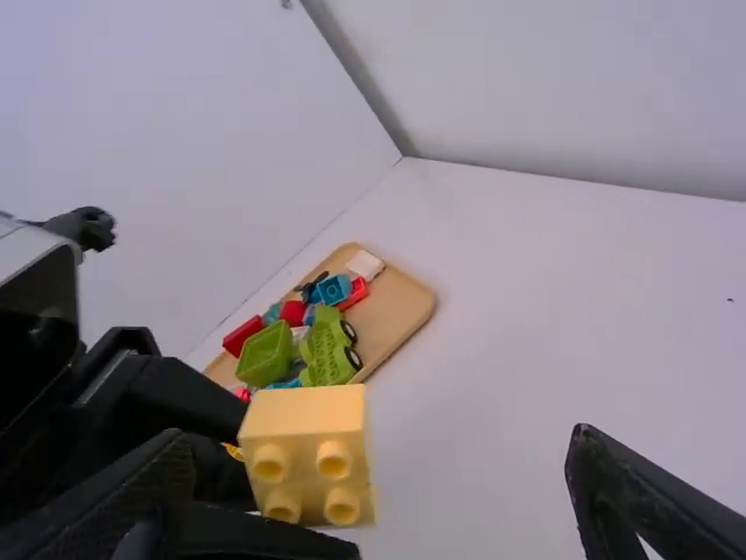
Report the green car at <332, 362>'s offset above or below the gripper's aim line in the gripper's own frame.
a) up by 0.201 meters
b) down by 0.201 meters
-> b
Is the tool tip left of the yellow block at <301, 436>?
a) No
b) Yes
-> a
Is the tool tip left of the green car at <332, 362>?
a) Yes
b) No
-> b
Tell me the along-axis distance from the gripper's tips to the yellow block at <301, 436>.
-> 0.017 meters
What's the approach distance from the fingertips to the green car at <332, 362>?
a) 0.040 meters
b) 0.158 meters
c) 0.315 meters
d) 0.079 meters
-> c
